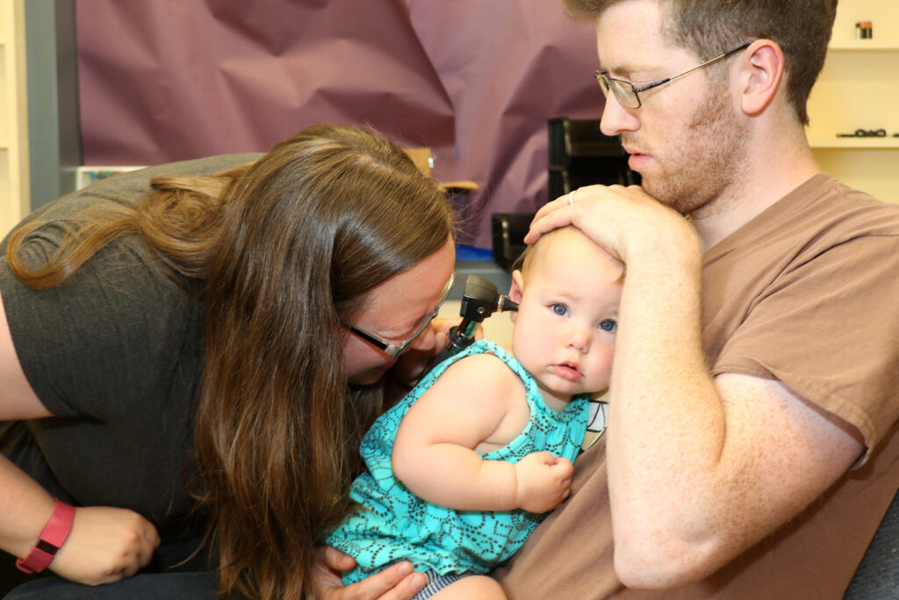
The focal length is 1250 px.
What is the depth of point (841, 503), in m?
0.974
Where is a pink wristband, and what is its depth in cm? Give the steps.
Location: (49, 538)
Edge pixels: (28, 572), (70, 507)
Size in the image = sqrt((70 - 28)^2 + (572 - 507)^2) = 77 px
Physical size ≈ 6.9 cm
Depth = focal length * physical size / size in the image = 1250 * 6.9 / 77 = 112.0 cm
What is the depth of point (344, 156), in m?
1.073
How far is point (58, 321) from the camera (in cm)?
102.2
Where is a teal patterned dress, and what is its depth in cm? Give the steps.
Location: (442, 525)
Edge pixels: (343, 574), (586, 396)
Size in the image = sqrt((586 - 343)^2 + (574 - 396)^2) = 301 px
Physical size ≈ 26.9 cm
Depth = focal length * physical size / size in the image = 1250 * 26.9 / 301 = 111.7 cm
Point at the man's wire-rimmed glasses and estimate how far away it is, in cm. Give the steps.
Location: (634, 92)
Edge pixels: (603, 92), (751, 42)
Size in the image = sqrt((751 - 603)^2 + (92 - 42)^2) = 156 px
Physical size ≈ 13.7 cm
Depth = focal length * physical size / size in the image = 1250 * 13.7 / 156 = 109.8 cm
